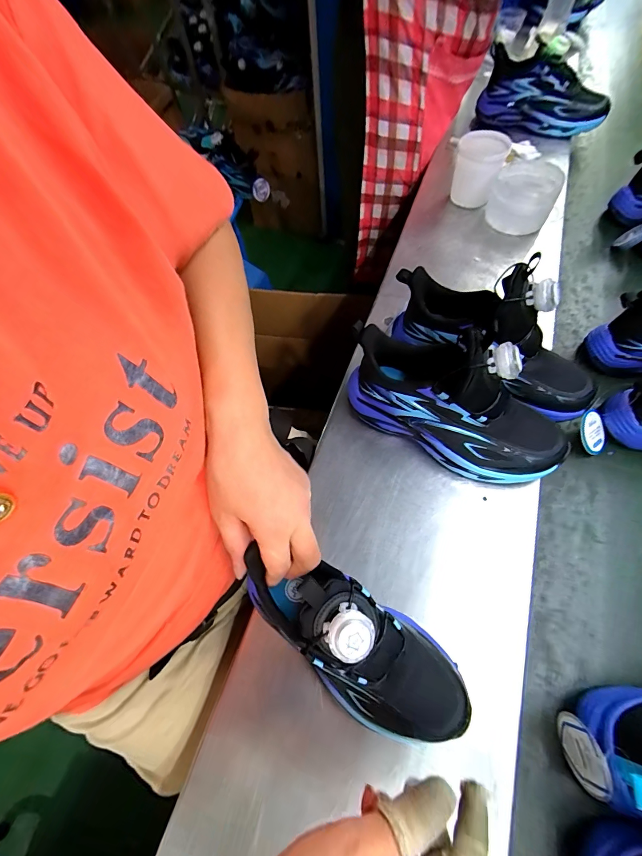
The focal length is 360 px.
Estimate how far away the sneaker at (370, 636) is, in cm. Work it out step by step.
Edge pixels: (252, 542), (450, 741)
True span across the view ≈ 20.6 cm
Apparent span = √((450 − 252)² + (741 − 542)²) = 281 px
Depth = focal length × true span / apparent span = 360 × 20.6 / 281 = 26.4 cm
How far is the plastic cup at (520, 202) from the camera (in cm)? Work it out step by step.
Edge pixels: (541, 158), (503, 234)
True span across the view ≈ 13.3 cm
Apparent span = √((541 − 503)² + (234 − 158)²) = 85 px
Depth = focal length × true span / apparent span = 360 × 13.3 / 85 = 56.3 cm
